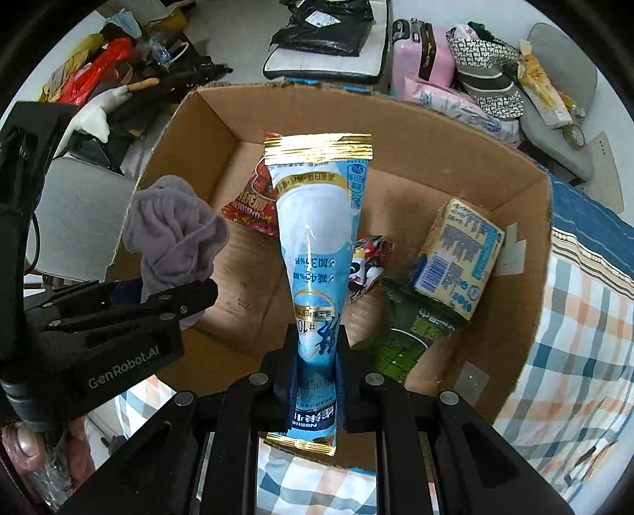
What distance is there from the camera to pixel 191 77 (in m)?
1.035

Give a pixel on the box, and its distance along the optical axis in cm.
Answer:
(511, 341), 13.1 cm

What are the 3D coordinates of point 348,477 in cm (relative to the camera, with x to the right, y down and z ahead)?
(4.1, 25.4, 21.5)

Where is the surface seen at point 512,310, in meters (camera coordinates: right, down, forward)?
(0.154, 0.033, 0.144)

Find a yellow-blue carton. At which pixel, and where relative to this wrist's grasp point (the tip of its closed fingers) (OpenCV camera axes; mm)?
(456,258), offset (114, -45, 47)

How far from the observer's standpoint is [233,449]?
0.147ft

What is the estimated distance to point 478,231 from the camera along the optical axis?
0.174 meters

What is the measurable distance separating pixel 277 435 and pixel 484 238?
0.215 metres

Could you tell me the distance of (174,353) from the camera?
0.082 metres

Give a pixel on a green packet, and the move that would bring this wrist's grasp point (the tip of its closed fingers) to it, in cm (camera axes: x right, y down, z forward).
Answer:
(412, 333), offset (7.1, 1.1, 3.8)

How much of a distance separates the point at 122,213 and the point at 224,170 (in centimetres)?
71.9

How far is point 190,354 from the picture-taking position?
0.657 ft

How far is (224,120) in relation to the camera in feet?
0.744

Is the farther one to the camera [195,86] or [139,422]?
[195,86]

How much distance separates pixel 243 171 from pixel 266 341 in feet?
0.644

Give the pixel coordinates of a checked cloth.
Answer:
[575,357]

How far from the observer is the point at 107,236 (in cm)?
63.8

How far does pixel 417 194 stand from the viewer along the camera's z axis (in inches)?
9.17

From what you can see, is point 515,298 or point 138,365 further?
point 515,298

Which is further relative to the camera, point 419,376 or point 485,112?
point 485,112

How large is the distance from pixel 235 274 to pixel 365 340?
0.502 ft

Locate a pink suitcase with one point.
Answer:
(420, 56)
